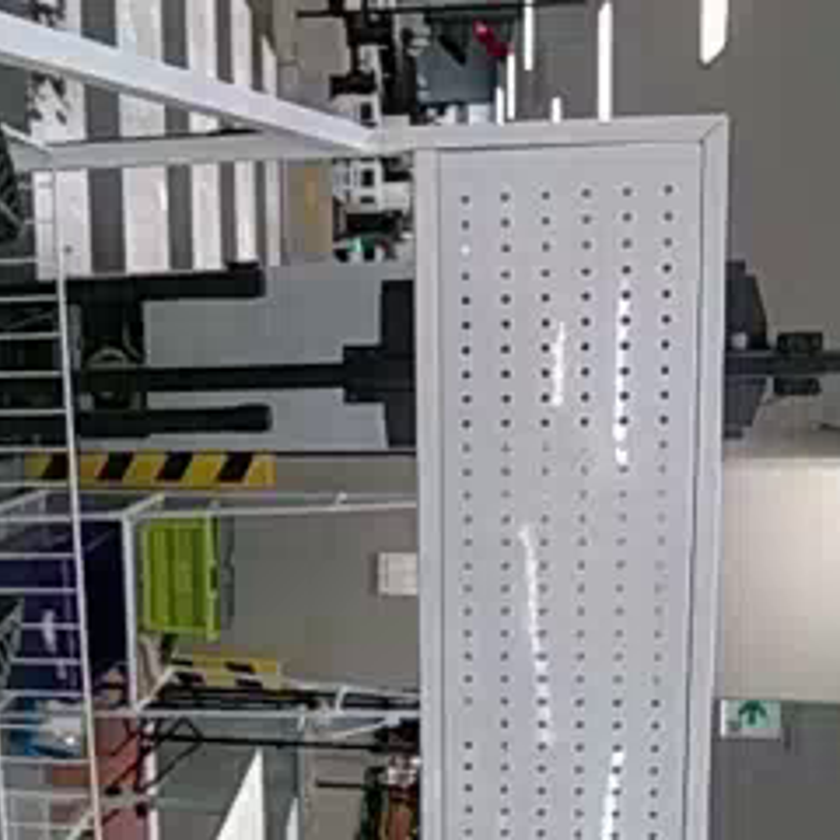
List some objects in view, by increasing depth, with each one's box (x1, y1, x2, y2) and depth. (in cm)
white perforated metal panel: [420, 140, 724, 840]; 47.3 cm
green plastic crate: [140, 518, 220, 640]; 196.4 cm
green exit sign: [721, 700, 784, 742]; 296.8 cm

